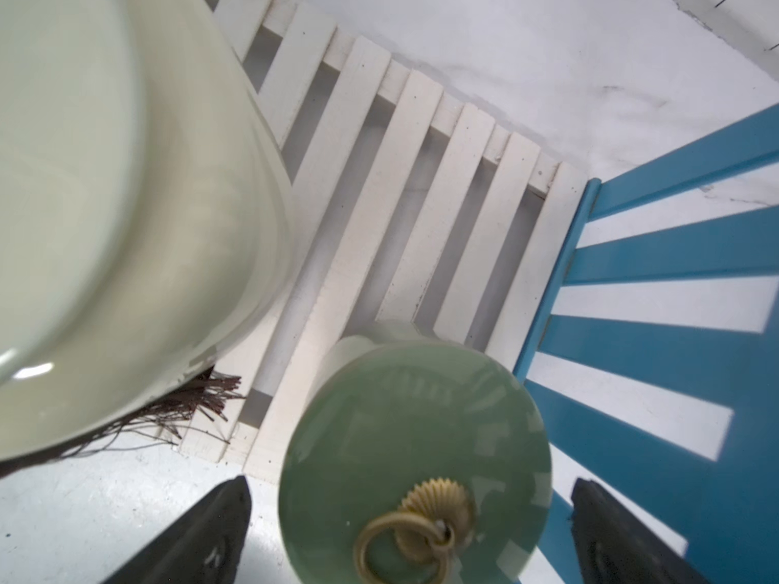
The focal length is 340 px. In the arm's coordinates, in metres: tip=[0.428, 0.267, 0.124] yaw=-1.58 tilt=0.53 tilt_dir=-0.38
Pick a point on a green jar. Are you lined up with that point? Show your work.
Green jar: pixel (418, 411)
Spot straight below the gripper: (413, 501)
Offset right in the picture ≈ -0.001 m
Offset up in the picture ≈ 0.025 m
Picture right, in the arm's axes = (cos(yaw), sin(yaw)) = (cos(-1.58), sin(-1.58)) = (-0.009, -1.000)
Picture up, in the arm's axes = (-sin(yaw), cos(yaw)) = (1.000, -0.009)
Move = offset right × picture right + offset up × picture up = -0.001 × (-0.009, -1.000) + 0.025 × (1.000, -0.009) = (0.025, 0.001) m
Goal = tip + move = (0.428, 0.267) + (0.025, 0.001) = (0.453, 0.268) m
Length of the move = √(0.025² + 0.001²) = 0.025 m
Lined up (within 0.02 m)? 0.025 ≥ 0.02, so no
